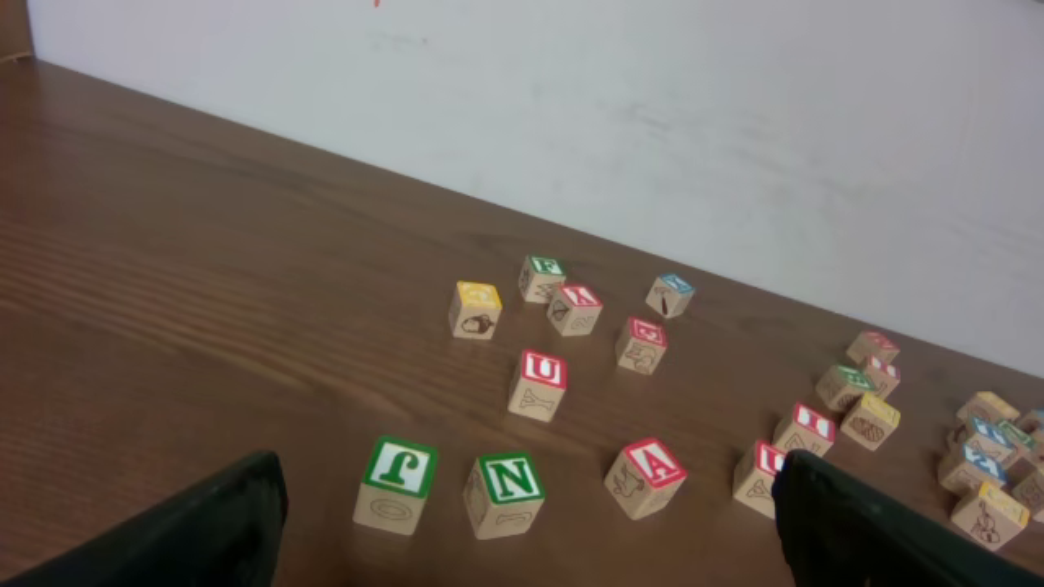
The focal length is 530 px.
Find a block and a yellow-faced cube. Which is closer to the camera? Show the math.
Block: at (400, 472), depth ≈ 24.9 cm
Yellow-faced cube: at (477, 307), depth ≈ 38.6 cm
Compare the depths: 24.9 < 38.6
Closer: block
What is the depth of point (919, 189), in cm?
58.1
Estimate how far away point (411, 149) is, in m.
0.595
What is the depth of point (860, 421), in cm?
43.3
